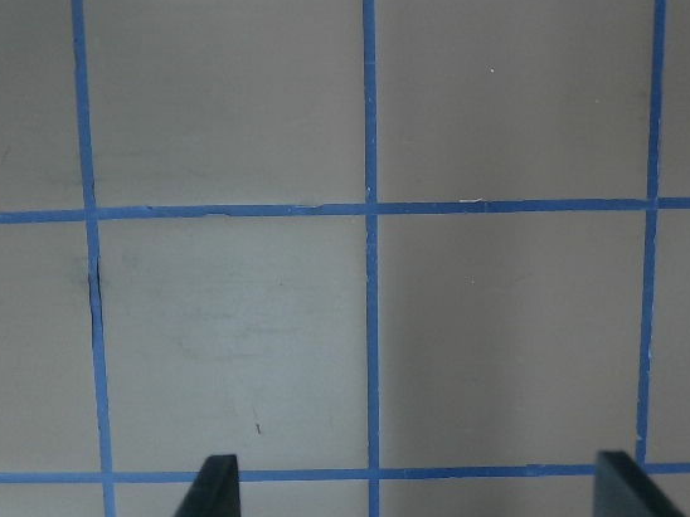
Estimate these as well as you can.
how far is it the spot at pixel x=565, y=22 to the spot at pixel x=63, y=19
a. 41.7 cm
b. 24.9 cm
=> a
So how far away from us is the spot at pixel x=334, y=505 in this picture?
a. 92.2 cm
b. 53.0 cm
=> b
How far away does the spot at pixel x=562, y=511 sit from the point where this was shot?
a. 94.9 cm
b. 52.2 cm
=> b
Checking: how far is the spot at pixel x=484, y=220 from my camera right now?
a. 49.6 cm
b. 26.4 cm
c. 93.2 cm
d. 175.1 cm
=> a
